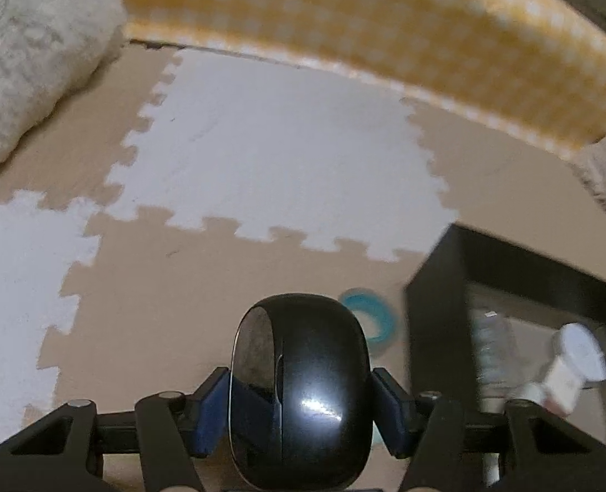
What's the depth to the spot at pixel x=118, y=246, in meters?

0.243 m

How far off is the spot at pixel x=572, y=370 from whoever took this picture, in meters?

0.247 m

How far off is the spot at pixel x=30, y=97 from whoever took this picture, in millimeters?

252 mm

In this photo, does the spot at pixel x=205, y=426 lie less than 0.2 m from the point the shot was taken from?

yes

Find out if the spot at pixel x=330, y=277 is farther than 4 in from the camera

yes

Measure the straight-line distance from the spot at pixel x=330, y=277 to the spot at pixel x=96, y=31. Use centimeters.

30.0 cm

